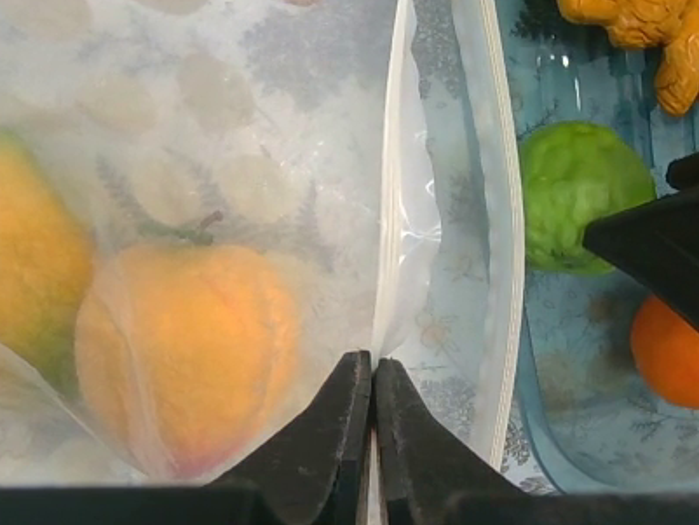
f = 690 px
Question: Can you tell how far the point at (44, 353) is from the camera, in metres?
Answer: approximately 0.250 metres

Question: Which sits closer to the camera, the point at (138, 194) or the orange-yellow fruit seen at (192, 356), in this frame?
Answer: the orange-yellow fruit seen at (192, 356)

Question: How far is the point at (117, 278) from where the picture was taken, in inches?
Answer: approximately 8.8 inches

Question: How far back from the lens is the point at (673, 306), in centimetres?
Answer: approximately 26.2 centimetres

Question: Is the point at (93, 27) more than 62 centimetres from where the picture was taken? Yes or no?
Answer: no

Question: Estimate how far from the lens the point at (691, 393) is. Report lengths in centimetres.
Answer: approximately 33.8 centimetres

